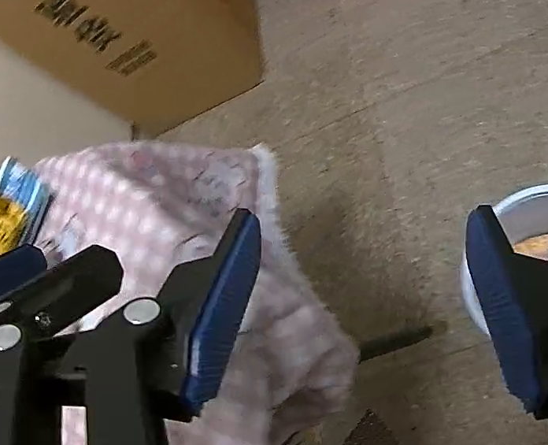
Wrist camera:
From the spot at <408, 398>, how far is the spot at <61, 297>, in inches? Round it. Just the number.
35
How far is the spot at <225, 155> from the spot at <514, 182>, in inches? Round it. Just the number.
23
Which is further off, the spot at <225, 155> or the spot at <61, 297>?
spot at <225, 155>
